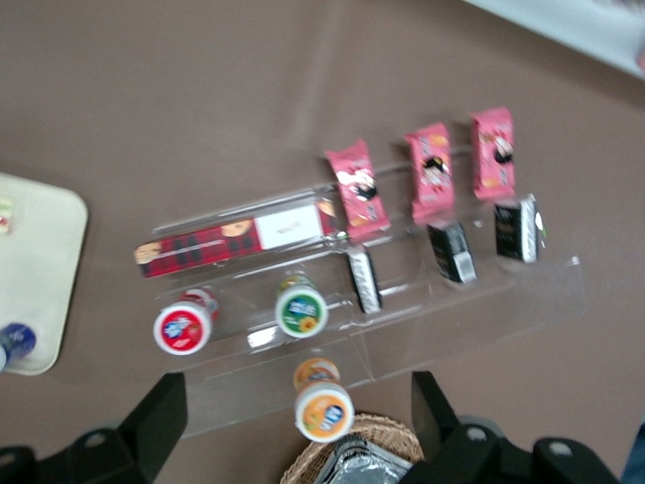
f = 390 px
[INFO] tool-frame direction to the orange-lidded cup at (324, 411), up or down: down
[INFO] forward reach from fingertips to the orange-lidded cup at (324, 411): 7.9 in
